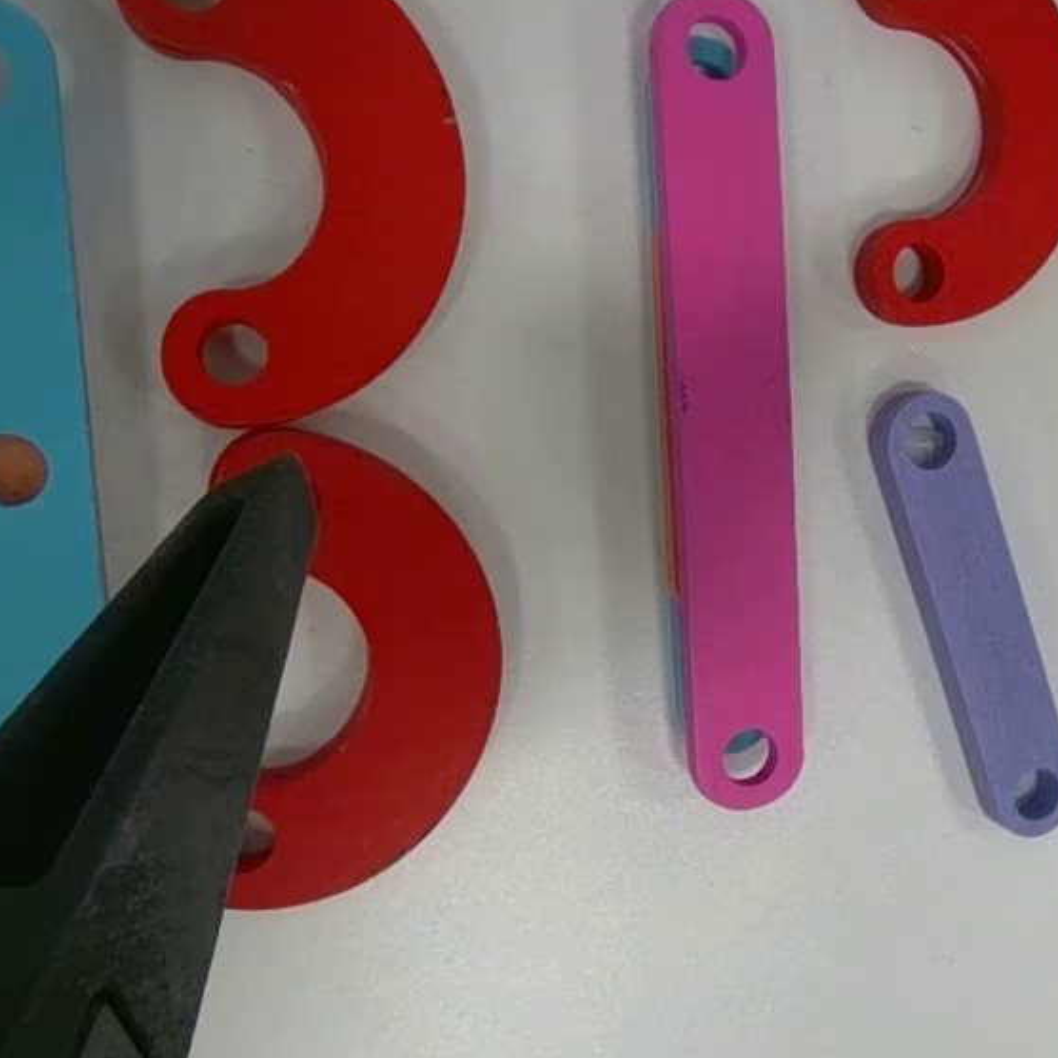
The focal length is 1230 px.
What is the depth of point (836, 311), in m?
0.213
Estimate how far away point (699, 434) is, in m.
0.198
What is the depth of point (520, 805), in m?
0.202
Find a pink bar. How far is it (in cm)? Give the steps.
Pixel: (718, 115)
Edges: (665, 401), (789, 395)
Span in pixels = sqrt((789 - 665)^2 + (401 - 395)^2) = 124 px
Physical span ≈ 2.1 cm
Depth = focal length * physical span / span in pixels = 1230 * 2.1 / 124 = 20.8 cm
